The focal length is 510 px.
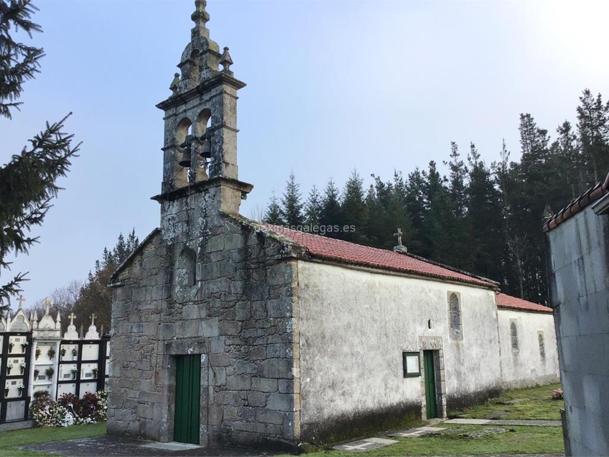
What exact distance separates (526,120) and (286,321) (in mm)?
41960

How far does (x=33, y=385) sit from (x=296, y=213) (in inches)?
813

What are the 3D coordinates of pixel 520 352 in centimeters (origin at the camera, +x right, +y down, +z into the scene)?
(865, 498, 2056)

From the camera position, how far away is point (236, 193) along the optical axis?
438 inches

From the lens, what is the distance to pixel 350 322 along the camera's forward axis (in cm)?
1053

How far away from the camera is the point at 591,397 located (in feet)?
18.2

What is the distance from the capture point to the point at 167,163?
12252 millimetres

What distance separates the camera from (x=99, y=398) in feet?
51.0

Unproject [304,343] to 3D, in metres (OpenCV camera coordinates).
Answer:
(0.00, 2.09, 9.33)

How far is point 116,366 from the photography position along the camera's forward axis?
12323 millimetres

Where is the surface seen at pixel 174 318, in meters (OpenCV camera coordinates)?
(-2.86, 1.98, 11.27)

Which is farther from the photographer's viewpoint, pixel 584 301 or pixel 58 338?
pixel 58 338

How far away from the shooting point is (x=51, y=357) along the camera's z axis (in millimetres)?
15277

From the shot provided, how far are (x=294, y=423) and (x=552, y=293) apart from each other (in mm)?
4702

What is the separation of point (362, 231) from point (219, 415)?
22486 mm

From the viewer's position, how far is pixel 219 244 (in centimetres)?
1070

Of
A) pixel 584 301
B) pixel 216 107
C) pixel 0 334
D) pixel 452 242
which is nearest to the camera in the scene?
pixel 584 301

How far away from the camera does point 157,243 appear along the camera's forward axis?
1206cm

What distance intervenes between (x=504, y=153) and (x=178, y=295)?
3748 centimetres

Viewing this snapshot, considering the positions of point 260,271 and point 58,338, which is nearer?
point 260,271

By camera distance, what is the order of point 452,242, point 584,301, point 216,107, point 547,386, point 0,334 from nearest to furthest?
1. point 584,301
2. point 216,107
3. point 0,334
4. point 547,386
5. point 452,242

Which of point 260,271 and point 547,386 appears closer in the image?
point 260,271

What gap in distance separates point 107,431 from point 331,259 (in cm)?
705
